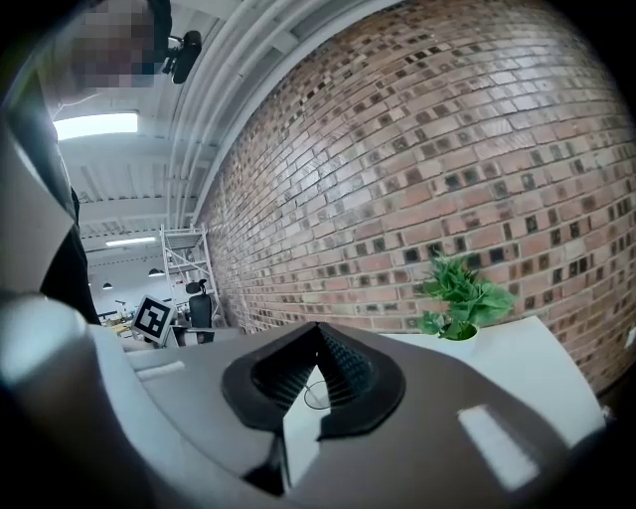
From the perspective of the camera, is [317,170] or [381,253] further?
[317,170]

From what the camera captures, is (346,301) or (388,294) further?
(346,301)

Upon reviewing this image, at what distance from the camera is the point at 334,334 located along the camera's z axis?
3.45 inches

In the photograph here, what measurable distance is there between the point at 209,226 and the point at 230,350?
222.3 cm

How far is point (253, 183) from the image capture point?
0.933m

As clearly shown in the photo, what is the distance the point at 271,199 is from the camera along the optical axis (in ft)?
2.719

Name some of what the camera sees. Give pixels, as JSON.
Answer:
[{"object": "cup", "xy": [320, 396]}]

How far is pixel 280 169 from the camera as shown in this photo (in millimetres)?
754

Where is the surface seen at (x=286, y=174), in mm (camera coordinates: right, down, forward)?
(-170, -402, 730)

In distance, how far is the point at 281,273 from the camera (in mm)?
849

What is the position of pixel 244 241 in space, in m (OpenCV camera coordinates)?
(-0.572, -0.076, 1.090)

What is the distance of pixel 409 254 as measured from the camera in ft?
1.447

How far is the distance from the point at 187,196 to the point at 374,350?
9.423 ft

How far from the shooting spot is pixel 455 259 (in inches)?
13.98

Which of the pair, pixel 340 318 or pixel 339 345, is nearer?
pixel 339 345

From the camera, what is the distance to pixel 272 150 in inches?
30.79

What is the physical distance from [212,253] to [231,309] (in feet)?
2.602

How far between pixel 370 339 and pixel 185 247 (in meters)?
3.023
